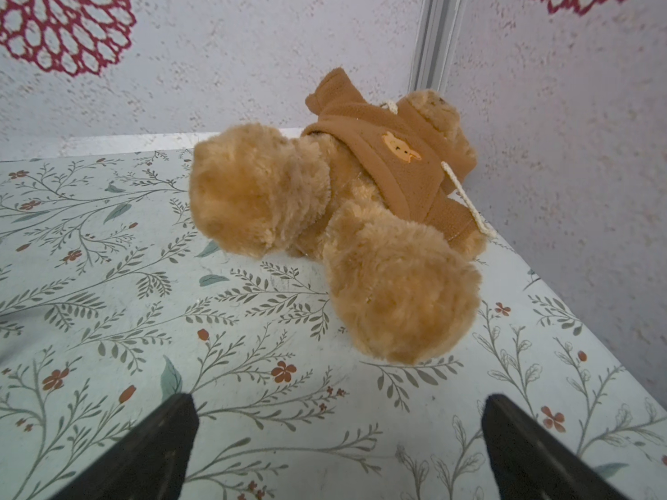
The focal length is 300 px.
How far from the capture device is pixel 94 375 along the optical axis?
19.7cm

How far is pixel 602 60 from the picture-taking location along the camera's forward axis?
0.24 metres

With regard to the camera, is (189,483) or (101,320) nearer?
(189,483)

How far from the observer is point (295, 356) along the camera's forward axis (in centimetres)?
21.0

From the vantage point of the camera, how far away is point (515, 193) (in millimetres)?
330

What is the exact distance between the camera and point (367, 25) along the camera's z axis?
438 millimetres

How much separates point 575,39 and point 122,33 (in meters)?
0.50

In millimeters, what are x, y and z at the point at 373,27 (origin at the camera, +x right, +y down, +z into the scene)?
(61, -311, 442)

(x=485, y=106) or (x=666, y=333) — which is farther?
(x=485, y=106)

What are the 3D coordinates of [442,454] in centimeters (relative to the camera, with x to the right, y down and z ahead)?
(6.1, 10.7, 17.1)

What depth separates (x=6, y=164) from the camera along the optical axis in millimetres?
373

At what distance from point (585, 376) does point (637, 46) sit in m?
0.23

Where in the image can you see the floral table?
(98, 265)

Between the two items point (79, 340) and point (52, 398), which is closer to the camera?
point (52, 398)

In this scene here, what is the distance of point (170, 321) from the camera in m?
0.23

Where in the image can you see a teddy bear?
(332, 220)

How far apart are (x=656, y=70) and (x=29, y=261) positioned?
0.51m

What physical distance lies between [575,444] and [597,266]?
0.15 meters

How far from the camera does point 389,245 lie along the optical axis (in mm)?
147
